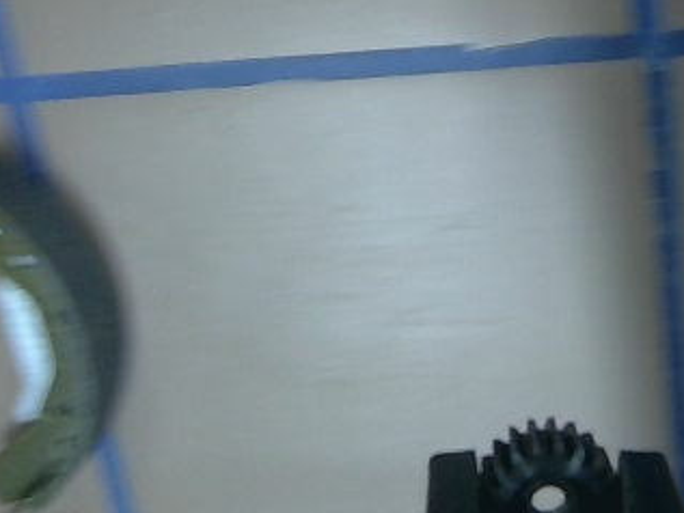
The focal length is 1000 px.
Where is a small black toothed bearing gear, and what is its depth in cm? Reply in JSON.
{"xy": [553, 511], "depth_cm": 14.2}
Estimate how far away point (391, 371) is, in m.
0.400
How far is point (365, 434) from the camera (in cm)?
40.9
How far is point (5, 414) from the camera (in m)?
0.423
